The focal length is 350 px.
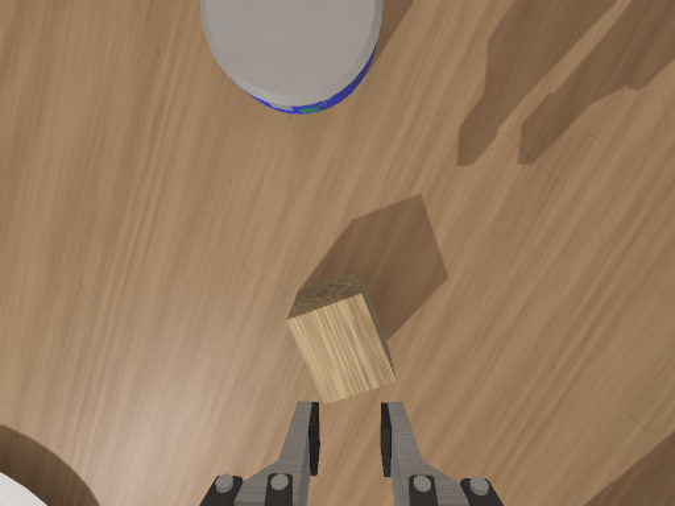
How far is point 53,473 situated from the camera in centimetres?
26.6

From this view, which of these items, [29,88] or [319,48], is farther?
[29,88]

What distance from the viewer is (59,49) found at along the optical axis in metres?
0.198

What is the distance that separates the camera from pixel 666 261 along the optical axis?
0.714 ft

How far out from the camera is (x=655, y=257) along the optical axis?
217 mm

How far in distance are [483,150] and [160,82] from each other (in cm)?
19.0

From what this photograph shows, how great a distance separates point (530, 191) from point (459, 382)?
0.132 meters

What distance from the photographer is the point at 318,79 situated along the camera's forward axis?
16.6cm

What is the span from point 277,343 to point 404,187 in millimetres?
130

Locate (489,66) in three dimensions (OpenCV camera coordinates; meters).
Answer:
(0.084, -0.103, 0.195)

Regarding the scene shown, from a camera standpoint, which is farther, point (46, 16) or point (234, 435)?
point (234, 435)

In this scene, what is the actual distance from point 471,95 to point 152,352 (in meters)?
0.259

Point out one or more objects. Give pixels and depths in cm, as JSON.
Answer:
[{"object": "block", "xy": [340, 337], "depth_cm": 18.5}, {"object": "can", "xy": [294, 48], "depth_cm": 16.3}]

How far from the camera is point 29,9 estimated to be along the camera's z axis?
0.194 meters

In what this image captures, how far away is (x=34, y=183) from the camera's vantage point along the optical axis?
0.216 meters

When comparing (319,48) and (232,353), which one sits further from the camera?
(232,353)

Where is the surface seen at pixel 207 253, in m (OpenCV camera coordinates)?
(-0.082, 0.000, 0.223)

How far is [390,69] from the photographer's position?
19.6cm
